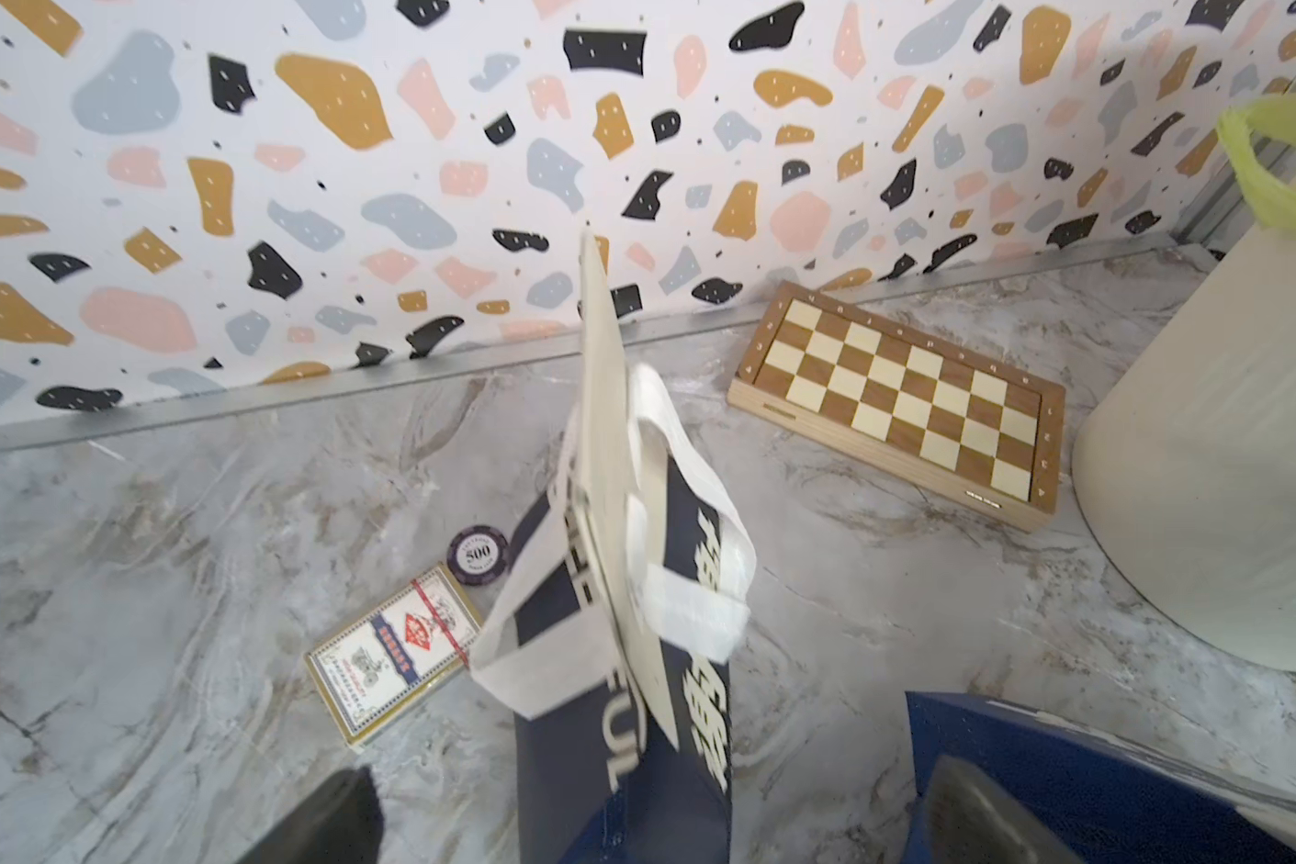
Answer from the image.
In the real world, the longest dimension of the chessboard is about 232 millimetres.
